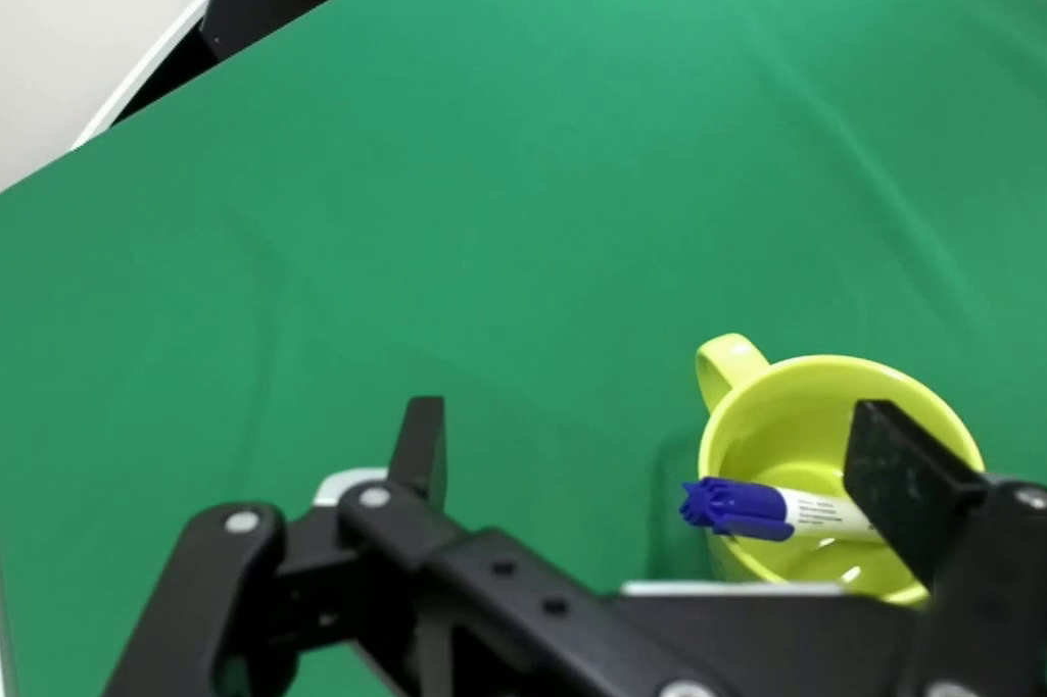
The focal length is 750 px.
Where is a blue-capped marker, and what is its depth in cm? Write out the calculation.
Position in the image: (739, 508)
Opposite edges: (778, 540), (785, 489)
Size in pixels = √((785 − 778)² + (540 − 489)²) = 51 px
Real size ≈ 1.7 cm
Depth = focal length × real size ÷ size in pixels = 750 × 1.7 ÷ 51 = 25.0 cm
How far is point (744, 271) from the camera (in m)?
0.398
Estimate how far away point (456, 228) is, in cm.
46.5
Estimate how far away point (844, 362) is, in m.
0.256
